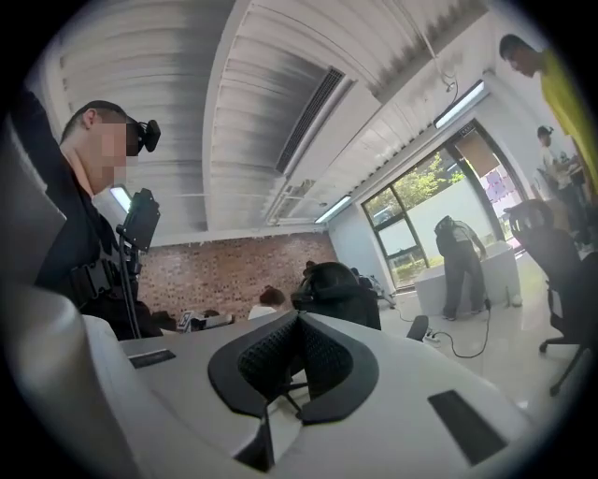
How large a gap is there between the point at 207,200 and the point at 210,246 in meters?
1.630

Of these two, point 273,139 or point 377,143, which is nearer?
point 273,139

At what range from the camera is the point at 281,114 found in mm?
1786

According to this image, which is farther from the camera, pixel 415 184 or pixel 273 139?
pixel 415 184

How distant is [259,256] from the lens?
4470 millimetres

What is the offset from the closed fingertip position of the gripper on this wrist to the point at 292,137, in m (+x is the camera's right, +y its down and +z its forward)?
(-0.021, -1.690, 1.856)

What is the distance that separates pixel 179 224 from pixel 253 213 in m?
2.234

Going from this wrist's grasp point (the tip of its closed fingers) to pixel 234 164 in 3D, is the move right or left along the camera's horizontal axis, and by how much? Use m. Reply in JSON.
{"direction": "left", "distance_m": 1.164}

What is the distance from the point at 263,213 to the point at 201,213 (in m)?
1.848

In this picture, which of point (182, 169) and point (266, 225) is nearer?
point (182, 169)

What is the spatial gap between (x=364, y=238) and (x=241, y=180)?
443.9 cm

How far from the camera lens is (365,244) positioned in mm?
4833

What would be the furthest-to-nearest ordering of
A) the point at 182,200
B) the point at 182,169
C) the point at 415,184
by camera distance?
the point at 415,184 → the point at 182,200 → the point at 182,169

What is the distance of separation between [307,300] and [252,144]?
8.550ft

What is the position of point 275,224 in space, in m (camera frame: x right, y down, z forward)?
(-0.672, -0.515, 4.761)

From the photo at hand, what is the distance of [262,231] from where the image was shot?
4876 millimetres

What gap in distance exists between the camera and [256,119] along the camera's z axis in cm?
175.3

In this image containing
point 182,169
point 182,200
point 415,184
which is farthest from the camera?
point 415,184

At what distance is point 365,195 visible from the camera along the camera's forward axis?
4700 mm

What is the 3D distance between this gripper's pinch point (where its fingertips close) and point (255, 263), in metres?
4.459

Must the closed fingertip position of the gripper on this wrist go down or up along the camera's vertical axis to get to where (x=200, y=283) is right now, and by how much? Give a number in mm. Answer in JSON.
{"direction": "down", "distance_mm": 1185}

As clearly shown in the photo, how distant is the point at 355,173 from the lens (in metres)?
3.848

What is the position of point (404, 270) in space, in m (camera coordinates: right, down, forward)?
(3.669, 1.066, 3.951)

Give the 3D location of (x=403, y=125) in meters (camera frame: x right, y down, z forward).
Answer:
(2.606, -2.722, 2.309)

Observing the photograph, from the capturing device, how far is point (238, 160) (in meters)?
2.397

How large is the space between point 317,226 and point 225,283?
424.5 centimetres

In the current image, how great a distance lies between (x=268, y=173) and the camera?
298.9cm
